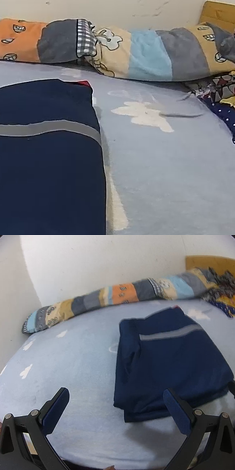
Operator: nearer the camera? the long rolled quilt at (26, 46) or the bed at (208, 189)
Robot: bed
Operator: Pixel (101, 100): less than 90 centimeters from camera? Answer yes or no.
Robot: yes
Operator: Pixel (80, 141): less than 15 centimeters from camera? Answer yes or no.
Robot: no
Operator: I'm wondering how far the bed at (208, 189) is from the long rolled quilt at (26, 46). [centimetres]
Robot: 64.9
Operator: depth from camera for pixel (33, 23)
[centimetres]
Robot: 81.9
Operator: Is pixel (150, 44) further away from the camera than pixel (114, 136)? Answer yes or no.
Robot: yes
